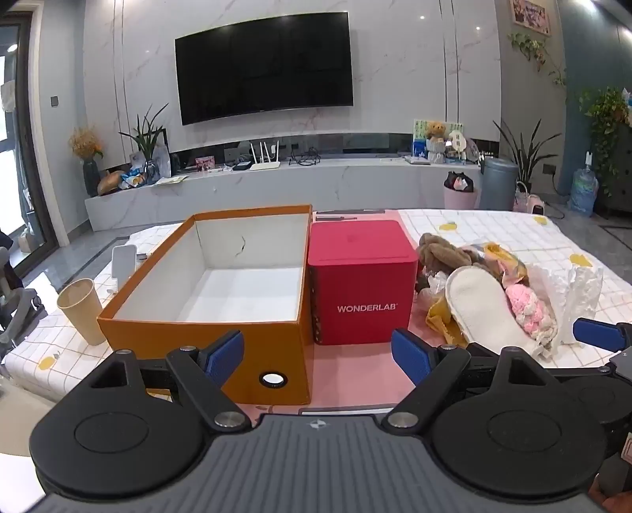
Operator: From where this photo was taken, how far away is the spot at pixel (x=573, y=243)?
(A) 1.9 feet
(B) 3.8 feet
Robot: A
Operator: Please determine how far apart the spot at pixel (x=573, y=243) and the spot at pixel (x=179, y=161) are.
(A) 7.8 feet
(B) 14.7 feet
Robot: A
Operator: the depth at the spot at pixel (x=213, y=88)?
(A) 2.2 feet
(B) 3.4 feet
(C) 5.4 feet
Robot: C
